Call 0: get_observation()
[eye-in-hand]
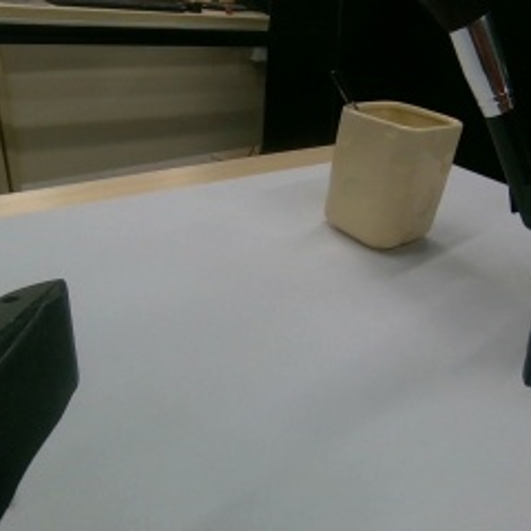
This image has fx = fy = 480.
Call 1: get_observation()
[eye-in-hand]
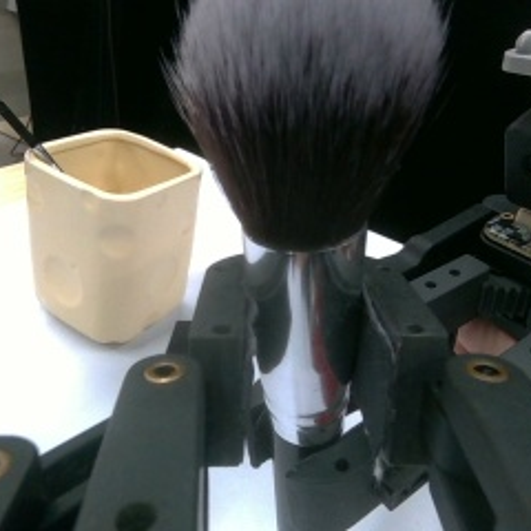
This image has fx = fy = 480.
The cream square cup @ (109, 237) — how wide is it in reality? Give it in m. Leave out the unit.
0.095
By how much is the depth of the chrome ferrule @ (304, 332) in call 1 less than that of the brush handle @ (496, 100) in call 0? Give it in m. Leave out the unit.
0.176
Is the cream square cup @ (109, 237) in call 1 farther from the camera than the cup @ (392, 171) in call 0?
no
